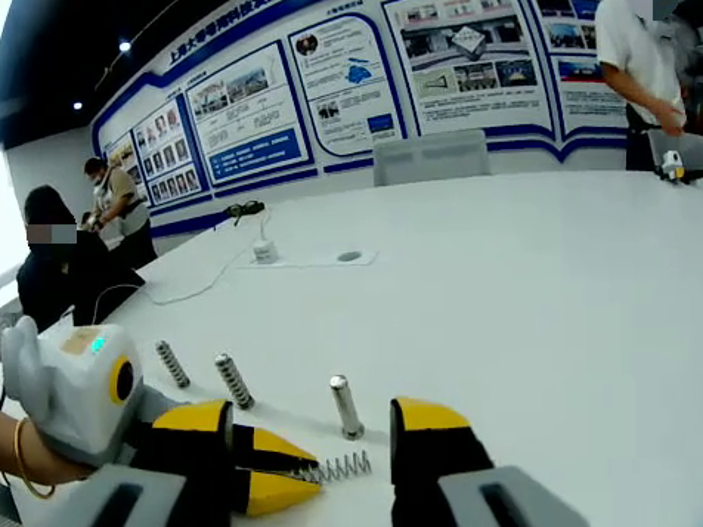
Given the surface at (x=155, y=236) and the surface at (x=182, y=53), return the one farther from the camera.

surface at (x=155, y=236)

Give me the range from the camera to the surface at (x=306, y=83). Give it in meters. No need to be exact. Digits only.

2.0

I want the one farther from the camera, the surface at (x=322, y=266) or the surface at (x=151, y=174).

surface at (x=151, y=174)

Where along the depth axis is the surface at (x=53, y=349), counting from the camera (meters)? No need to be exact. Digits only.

0.1

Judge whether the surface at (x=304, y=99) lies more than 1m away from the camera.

Yes.

